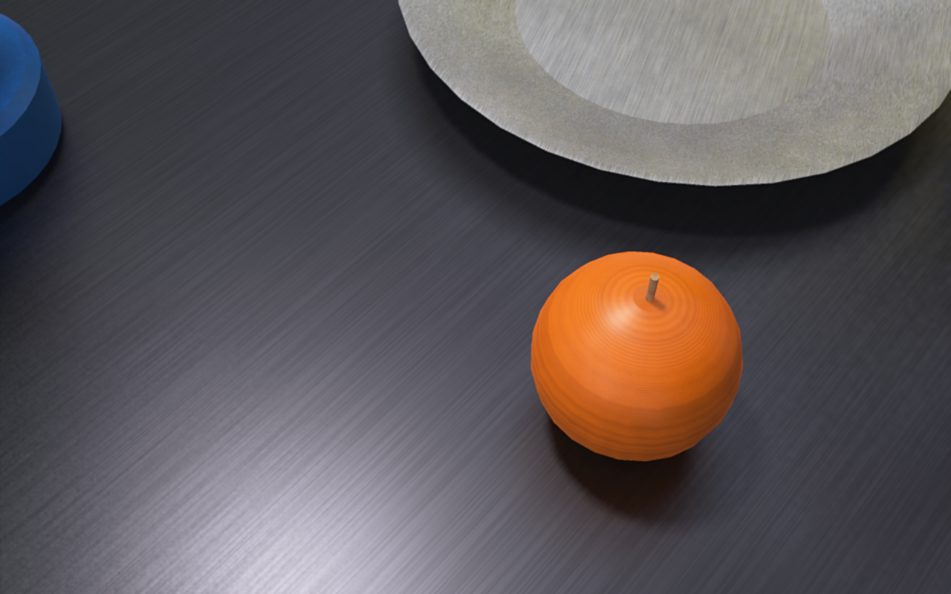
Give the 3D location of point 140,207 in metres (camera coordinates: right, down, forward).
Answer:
(-0.124, -0.033, 0.407)

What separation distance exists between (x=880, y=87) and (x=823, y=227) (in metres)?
0.070

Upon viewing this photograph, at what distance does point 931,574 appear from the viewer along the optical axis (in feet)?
1.074

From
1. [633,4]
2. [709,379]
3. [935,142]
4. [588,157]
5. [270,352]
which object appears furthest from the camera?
[633,4]

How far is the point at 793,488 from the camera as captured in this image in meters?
0.343

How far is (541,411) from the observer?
358 millimetres

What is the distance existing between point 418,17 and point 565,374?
19.1cm

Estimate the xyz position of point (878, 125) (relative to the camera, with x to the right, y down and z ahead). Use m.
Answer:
(0.152, -0.065, 0.413)

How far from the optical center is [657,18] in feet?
1.545

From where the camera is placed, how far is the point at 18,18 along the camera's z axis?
0.469m

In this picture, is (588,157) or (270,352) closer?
(270,352)

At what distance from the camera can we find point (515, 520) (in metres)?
0.335

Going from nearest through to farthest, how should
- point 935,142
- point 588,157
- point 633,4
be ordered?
1. point 588,157
2. point 935,142
3. point 633,4

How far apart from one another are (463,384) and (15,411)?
145mm

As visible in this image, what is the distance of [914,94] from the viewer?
0.423 m

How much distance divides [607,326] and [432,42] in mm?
173

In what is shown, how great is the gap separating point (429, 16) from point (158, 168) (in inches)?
4.87

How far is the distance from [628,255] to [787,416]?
0.082 meters

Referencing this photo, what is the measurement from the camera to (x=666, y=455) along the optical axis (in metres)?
0.326

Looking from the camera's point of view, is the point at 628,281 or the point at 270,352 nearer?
the point at 628,281

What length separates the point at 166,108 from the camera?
17.26 inches

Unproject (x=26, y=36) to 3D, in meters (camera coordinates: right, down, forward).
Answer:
(-0.169, -0.098, 0.414)

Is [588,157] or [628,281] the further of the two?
[588,157]
